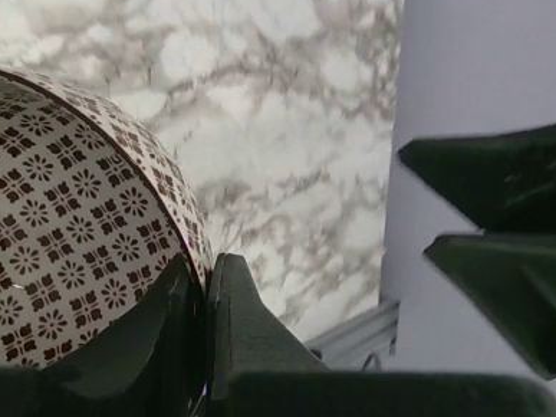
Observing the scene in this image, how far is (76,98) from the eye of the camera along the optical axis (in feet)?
0.418

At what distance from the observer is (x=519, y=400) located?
3.5cm

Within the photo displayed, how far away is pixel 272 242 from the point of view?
0.621 m

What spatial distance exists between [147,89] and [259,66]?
0.143 meters

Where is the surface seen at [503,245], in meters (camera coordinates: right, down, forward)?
(0.082, 0.013, 0.213)

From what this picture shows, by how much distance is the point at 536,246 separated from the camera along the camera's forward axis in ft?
0.704

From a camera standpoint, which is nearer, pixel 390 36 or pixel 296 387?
pixel 296 387

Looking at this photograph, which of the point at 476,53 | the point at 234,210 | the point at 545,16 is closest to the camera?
the point at 234,210

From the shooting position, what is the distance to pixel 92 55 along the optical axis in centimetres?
40.6

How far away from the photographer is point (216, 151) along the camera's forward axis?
527mm

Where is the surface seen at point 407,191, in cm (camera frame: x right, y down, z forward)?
(18.3, -2.4, 82.0)

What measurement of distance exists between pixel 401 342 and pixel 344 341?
152 millimetres

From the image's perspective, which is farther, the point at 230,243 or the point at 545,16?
the point at 545,16

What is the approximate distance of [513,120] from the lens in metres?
0.735

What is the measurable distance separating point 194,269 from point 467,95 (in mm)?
711

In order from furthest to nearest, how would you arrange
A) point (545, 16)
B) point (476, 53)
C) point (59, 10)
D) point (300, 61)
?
point (476, 53)
point (545, 16)
point (300, 61)
point (59, 10)

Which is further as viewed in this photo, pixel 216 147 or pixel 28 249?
pixel 216 147

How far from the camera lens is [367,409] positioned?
0.108 feet

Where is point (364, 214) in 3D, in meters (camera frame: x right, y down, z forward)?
(0.115, 0.008, 0.774)

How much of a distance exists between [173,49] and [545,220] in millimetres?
314

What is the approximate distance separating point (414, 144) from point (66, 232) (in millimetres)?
161

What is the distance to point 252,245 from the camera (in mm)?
594

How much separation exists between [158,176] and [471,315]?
0.766 meters
